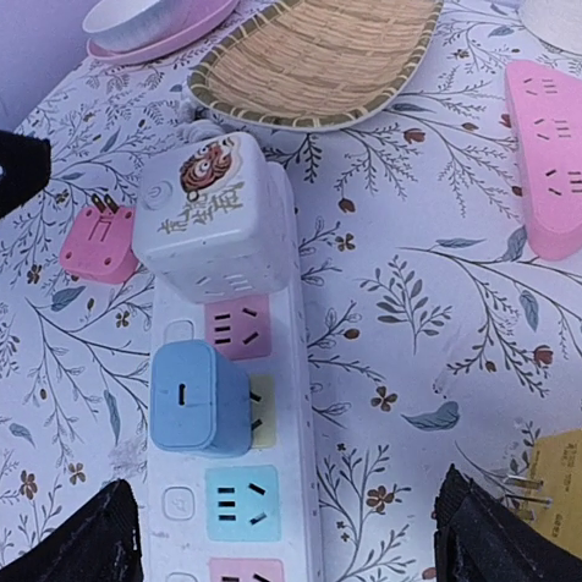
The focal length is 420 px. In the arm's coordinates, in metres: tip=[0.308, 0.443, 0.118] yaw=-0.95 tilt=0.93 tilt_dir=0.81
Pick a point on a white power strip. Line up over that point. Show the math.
White power strip: at (191, 488)
Where the gripper would land: (339, 493)
Offset right in the image ≈ -0.062 m
Offset up in the image ≈ 0.003 m
Image right, in the arm's axes = (cos(yaw), sin(yaw)) = (cos(-0.95), sin(-0.95)) = (0.582, -0.813)
Image up, in the arm's axes = (-sin(yaw), cos(yaw)) = (0.813, 0.582)
Move = offset right * image right + offset up * image up = -0.062 * (0.582, -0.813) + 0.003 * (0.813, 0.582) = (-0.034, 0.052) m
Goal = tip + move = (0.308, 0.443) + (-0.034, 0.052) = (0.274, 0.495) m
Distance to move = sqrt((-0.034)^2 + 0.052^2) = 0.062 m
Already lined up (within 0.02 m)? 0.062 >= 0.02, so no
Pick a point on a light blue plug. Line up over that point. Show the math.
Light blue plug: at (199, 394)
Where the gripper would land: (339, 493)
Offset right in the image ≈ -0.039 m
Offset up in the image ≈ 0.038 m
Image right, in the arm's axes = (cos(yaw), sin(yaw)) = (cos(-0.95), sin(-0.95)) = (0.582, -0.813)
Image up, in the arm's axes = (-sin(yaw), cos(yaw)) = (0.813, 0.582)
Move = offset right * image right + offset up * image up = -0.039 * (0.582, -0.813) + 0.038 * (0.813, 0.582) = (0.008, 0.054) m
Goal = tip + move = (0.308, 0.443) + (0.008, 0.054) = (0.316, 0.497) m
Distance to move = sqrt(0.008^2 + 0.054^2) = 0.055 m
Already lined up (within 0.02 m)? 0.055 >= 0.02, so no
